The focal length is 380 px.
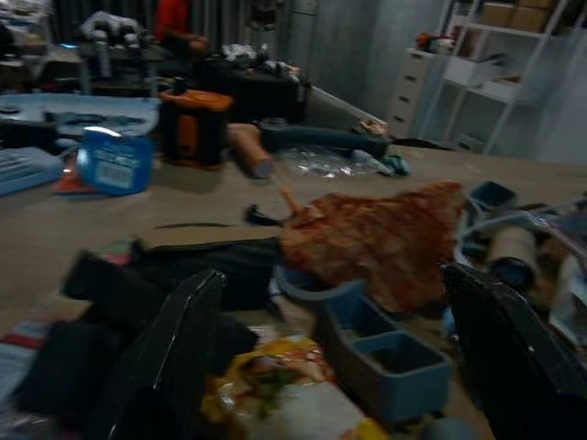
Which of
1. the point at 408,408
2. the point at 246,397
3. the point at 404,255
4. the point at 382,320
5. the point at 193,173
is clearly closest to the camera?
the point at 246,397

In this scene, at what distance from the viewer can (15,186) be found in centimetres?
37.0

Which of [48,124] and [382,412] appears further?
[48,124]

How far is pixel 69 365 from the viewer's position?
0.149 meters

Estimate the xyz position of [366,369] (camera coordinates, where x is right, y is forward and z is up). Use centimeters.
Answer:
(3.9, 21.1, -8.5)

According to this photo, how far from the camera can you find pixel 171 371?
67 millimetres

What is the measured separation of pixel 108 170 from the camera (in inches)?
15.47

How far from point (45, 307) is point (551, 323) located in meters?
0.381

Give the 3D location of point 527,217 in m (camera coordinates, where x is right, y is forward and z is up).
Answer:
(0.217, 0.350, 0.002)

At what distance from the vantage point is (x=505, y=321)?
0.249 feet

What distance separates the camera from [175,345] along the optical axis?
71mm

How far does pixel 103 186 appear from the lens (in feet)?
1.267

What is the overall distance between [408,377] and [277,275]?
12.1 cm

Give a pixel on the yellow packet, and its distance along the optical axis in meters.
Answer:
[274, 398], 0.174 meters

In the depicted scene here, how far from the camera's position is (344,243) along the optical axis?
29.6cm

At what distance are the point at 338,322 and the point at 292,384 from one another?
99mm

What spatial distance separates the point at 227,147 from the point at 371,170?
21.8 cm

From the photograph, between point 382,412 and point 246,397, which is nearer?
point 246,397
